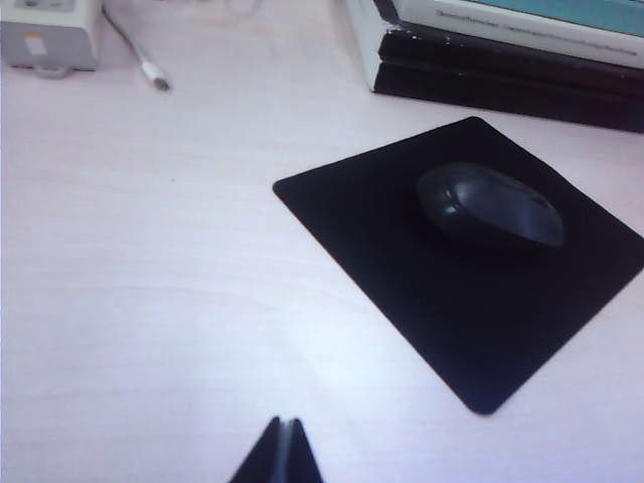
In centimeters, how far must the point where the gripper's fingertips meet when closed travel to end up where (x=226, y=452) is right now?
10.1

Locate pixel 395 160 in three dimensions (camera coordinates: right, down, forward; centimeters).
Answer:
(4.8, -6.0, 33.3)

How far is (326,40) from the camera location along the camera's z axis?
44.1cm

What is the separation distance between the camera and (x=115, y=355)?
0.643 ft

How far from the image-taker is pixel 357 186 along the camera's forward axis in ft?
0.993

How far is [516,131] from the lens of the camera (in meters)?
0.403

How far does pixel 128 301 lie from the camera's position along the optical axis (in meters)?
0.214

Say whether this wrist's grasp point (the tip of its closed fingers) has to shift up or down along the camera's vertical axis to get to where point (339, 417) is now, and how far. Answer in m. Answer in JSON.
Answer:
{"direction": "down", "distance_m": 0.038}

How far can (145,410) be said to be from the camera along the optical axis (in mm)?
184

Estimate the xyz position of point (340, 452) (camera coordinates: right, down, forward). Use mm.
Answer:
(4, 86, 189)

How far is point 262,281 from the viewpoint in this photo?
23.8cm

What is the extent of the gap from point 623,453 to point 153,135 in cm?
31.4

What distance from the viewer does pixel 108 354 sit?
19.6 cm

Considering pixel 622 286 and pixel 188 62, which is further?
pixel 188 62

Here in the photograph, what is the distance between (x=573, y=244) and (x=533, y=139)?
127 mm

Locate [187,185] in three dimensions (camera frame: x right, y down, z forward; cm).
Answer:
(-8.5, -3.4, 27.2)

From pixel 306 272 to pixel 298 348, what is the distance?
0.047m

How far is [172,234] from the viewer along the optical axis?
0.245 metres

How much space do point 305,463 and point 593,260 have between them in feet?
0.944

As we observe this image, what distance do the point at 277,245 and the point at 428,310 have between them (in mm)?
90

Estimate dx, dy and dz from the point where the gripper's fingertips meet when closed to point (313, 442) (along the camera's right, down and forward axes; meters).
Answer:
(0.002, 0.044, 0.094)

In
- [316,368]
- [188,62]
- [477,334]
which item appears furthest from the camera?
[188,62]

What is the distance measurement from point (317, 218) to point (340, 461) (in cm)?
13.7

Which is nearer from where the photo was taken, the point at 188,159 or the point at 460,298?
the point at 460,298

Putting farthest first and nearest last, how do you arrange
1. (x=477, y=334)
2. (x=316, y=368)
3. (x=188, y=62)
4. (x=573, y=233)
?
(x=188, y=62), (x=573, y=233), (x=477, y=334), (x=316, y=368)

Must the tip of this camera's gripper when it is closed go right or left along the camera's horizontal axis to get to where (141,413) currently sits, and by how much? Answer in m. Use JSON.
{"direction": "left", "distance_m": 0.066}

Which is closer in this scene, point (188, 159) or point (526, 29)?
point (188, 159)
